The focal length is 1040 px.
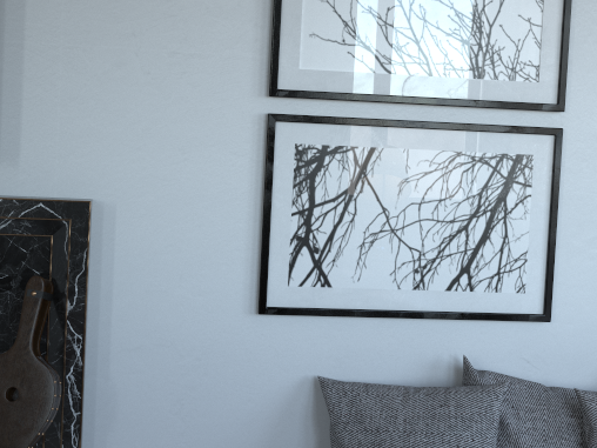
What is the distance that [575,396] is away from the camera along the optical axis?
276 cm

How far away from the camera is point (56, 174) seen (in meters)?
2.63

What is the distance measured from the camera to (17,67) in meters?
2.59

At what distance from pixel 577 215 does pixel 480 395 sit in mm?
573

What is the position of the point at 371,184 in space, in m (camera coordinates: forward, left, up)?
(2.72, -0.19, 0.11)

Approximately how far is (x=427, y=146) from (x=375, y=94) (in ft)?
0.64

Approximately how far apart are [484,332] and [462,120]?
573mm

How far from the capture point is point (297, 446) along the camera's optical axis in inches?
110

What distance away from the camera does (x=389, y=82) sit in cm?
269

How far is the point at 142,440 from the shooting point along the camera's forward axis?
2.74 m

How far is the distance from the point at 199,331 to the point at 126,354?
0.20m

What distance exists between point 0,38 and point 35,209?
0.44m

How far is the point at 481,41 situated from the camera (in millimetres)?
2714

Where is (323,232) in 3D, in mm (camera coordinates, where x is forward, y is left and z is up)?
(2722, -66, -21)

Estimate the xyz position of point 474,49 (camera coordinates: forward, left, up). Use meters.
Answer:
(2.71, -0.46, 0.46)

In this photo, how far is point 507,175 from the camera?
277 cm

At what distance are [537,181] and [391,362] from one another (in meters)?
0.62

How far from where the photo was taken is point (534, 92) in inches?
108
